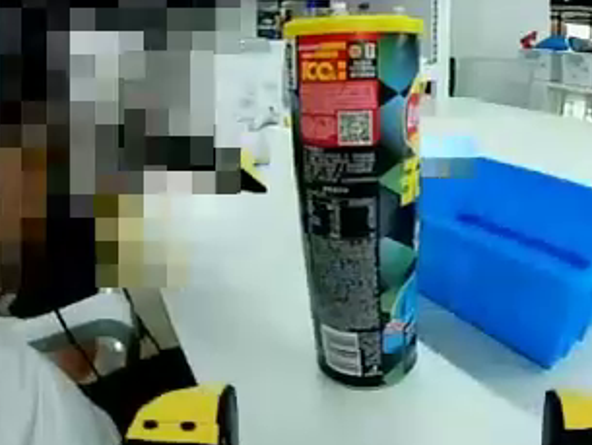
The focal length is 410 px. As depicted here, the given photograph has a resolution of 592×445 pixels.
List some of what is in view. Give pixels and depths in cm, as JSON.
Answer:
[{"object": "chip container", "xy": [358, 201], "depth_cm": 18.7}]

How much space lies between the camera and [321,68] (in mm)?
168

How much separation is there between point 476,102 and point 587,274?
1.287m

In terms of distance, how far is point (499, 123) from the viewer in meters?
0.947

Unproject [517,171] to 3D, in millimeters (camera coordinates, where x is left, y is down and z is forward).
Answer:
(-222, -50, 369)

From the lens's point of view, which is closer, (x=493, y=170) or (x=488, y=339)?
(x=488, y=339)

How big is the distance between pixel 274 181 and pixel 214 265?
0.841 ft

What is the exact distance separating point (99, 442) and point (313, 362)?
15.9cm

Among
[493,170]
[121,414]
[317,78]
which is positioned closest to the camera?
[317,78]

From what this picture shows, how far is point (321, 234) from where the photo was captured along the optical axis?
0.201m

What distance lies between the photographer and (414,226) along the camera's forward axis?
0.206 metres

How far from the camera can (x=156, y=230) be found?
1.661ft

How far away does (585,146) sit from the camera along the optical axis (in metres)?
0.686

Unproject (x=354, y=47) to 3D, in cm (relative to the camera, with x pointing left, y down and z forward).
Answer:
(-2.2, -7.3, 16.0)

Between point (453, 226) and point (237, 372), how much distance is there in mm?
179

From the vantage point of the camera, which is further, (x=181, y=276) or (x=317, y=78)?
(x=181, y=276)

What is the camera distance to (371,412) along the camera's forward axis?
0.724ft

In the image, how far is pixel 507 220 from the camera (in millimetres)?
390
